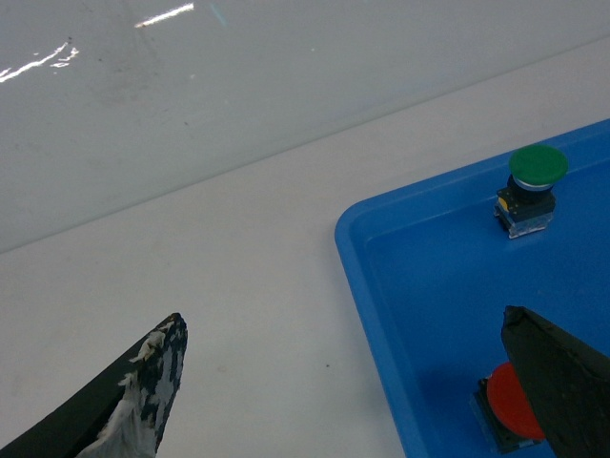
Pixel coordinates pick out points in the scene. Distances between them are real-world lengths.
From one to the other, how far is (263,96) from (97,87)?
18.1cm

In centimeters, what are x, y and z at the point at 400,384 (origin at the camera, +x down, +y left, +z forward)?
(9.5, -6.0, 25.8)

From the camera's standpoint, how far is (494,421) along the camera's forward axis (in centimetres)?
22.8

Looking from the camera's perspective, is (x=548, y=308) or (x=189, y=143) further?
(x=189, y=143)

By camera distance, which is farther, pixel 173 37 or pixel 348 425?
pixel 173 37

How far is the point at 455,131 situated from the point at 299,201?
191mm

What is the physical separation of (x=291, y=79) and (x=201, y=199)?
17.7 centimetres

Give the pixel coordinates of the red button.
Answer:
(510,409)

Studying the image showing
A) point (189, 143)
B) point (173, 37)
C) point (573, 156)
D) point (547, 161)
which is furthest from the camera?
point (189, 143)

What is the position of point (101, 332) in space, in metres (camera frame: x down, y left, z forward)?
(0.090, 0.208, 0.384)

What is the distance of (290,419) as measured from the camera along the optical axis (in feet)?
0.958

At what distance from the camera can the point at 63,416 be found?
0.218ft

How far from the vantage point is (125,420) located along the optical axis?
7.3 cm

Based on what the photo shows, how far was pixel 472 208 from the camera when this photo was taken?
35.6cm

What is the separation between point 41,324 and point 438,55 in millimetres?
540

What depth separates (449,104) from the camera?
1.504ft

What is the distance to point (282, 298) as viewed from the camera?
13.92 inches

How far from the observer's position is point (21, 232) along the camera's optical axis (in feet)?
1.644
